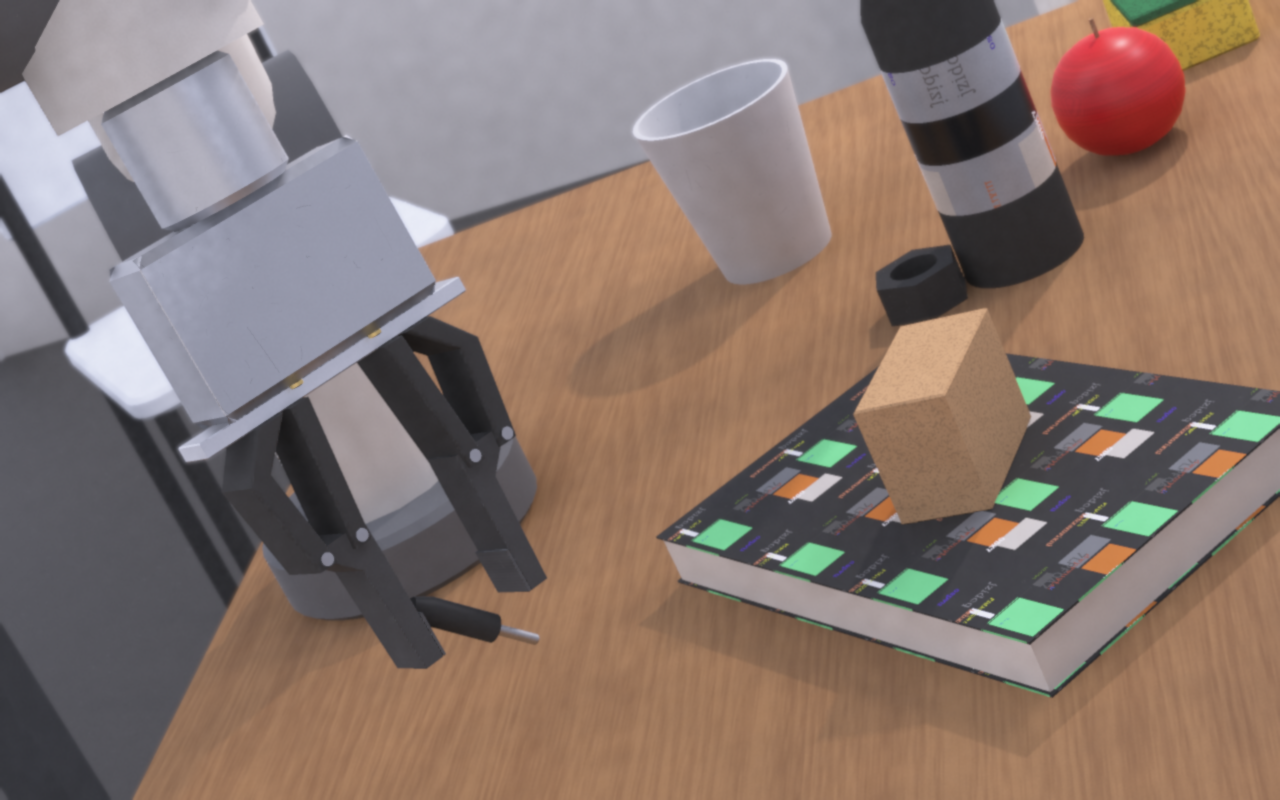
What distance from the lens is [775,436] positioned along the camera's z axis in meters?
1.093

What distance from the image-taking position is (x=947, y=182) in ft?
3.656

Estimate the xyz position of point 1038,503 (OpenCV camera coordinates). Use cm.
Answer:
(14.7, 3.8, 88.9)

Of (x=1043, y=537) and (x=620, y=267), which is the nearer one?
(x=1043, y=537)

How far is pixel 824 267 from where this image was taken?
1.247 m

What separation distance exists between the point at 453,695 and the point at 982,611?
0.262 m

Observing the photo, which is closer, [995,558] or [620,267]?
[995,558]

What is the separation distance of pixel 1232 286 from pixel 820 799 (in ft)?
1.113

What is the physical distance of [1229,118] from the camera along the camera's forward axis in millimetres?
1195

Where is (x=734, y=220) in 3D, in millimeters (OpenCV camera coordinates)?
(49, -93, 1246)

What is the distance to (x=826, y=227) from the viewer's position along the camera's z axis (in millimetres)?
1274

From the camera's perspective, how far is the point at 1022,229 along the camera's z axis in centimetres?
111.6

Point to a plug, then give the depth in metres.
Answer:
[468, 621], 0.829 metres

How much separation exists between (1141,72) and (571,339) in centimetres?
33.9

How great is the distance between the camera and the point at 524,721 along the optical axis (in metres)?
0.959

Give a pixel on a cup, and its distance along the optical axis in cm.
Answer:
[740,169], 123.0 cm

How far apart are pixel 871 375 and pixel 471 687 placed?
0.723 feet

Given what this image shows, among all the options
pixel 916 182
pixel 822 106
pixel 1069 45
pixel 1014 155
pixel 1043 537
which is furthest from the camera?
pixel 822 106

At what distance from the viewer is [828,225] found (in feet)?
4.197
